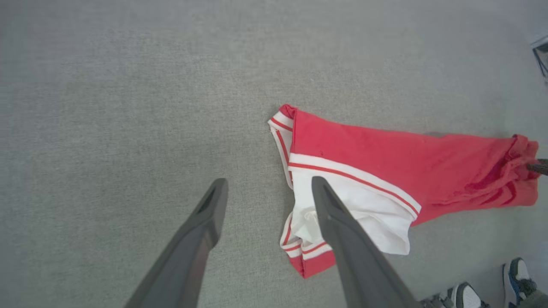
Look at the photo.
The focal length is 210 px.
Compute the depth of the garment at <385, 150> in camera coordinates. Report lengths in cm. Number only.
26
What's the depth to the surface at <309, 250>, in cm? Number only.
21
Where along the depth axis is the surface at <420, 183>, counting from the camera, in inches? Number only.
10
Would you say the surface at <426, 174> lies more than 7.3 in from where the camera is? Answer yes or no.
Yes.
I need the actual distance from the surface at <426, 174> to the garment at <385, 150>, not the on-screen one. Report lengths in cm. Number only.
7
